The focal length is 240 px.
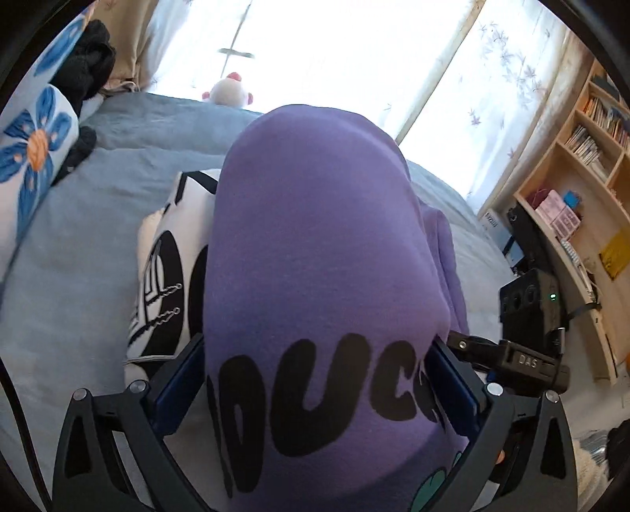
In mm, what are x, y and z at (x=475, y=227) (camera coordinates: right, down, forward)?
(679, -166, 837)

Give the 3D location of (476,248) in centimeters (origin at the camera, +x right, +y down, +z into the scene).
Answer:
(56.4, -6.3, 69.6)

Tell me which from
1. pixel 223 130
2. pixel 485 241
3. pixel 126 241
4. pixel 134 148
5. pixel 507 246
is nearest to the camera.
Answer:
pixel 126 241

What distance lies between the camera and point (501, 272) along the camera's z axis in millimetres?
703

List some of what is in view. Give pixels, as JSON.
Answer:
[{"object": "folded purple sweatshirt", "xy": [315, 244]}, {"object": "blue-grey bed", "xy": [78, 255]}]

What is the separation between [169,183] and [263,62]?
650 millimetres

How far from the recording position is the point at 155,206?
285mm

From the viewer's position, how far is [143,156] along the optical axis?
1.081 feet

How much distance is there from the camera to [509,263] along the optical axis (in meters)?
1.03

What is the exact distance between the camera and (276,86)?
0.69 m

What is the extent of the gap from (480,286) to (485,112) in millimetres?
899

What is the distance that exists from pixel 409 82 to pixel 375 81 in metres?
0.13

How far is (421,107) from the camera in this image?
72.0 centimetres

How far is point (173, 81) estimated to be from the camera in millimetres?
547

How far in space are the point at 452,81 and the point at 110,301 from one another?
1.17 metres

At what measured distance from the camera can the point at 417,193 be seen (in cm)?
71.8

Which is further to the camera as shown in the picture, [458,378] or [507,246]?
[507,246]

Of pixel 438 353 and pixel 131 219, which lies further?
pixel 131 219
